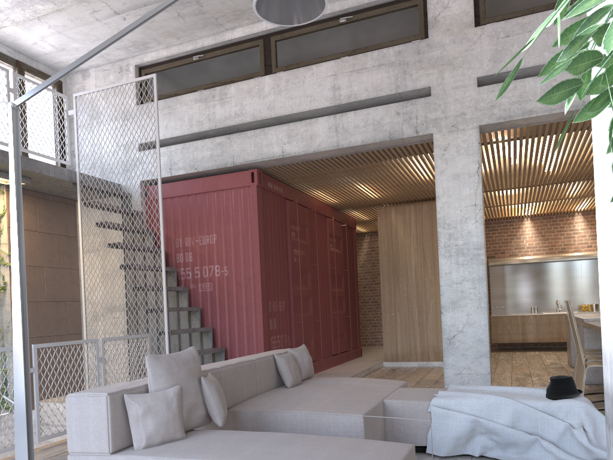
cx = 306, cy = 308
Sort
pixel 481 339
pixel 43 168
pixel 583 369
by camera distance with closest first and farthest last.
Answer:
pixel 583 369 < pixel 481 339 < pixel 43 168

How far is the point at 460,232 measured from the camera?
6168 mm

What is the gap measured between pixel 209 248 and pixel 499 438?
4.97 m

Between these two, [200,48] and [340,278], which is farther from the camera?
[340,278]

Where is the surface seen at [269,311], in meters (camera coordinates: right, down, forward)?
(-0.53, 0.03, 7.54)

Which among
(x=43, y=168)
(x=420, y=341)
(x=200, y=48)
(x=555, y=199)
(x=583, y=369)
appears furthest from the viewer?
(x=555, y=199)

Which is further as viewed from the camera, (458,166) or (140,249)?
(140,249)

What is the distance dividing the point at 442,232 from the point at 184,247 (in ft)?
12.2

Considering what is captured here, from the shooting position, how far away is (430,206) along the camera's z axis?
10132mm

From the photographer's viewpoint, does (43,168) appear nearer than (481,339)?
No

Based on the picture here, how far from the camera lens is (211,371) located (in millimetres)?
4070

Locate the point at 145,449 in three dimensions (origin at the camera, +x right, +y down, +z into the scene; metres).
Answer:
(-0.95, 0.83, 3.09)

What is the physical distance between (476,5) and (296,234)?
13.1 feet

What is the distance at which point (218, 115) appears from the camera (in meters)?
7.35

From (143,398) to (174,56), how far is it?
6.24m

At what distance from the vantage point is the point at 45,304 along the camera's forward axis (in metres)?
7.59

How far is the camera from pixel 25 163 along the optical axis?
6434 mm

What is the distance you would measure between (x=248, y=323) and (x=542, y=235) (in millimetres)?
8988

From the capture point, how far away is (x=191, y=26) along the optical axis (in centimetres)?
711

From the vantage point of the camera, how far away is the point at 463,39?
6.12 metres

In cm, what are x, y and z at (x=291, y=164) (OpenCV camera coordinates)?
(-21, -203, 736)

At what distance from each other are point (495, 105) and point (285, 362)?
380 cm

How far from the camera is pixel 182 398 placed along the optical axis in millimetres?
3374
